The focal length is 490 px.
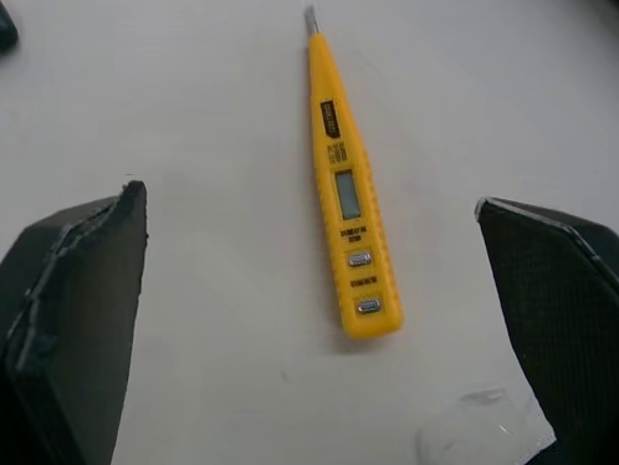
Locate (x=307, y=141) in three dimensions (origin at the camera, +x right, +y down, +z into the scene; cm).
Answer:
(-0.1, -3.4, 18.2)

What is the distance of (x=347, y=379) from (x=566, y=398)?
3.33 inches

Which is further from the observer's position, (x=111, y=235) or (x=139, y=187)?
(x=139, y=187)

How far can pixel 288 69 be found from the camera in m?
0.193

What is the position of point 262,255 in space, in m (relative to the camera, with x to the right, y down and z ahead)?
(-0.016, 0.008, 0.164)

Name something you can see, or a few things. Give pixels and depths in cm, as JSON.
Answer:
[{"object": "yellow tester pen", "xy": [346, 203], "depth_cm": 16.8}]

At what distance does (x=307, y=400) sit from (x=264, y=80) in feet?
0.393

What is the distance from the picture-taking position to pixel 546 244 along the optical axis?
0.078m

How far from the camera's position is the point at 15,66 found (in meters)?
0.187

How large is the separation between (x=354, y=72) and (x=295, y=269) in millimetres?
84

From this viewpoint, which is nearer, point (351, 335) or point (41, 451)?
point (41, 451)

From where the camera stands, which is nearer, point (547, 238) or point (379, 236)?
point (547, 238)

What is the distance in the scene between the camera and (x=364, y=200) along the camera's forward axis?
0.168 metres

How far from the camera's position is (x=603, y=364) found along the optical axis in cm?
6.6

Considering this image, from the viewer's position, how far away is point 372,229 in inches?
6.43

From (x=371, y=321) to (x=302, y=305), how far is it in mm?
23

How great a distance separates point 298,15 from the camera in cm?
20.3

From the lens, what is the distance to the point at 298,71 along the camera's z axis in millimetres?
193
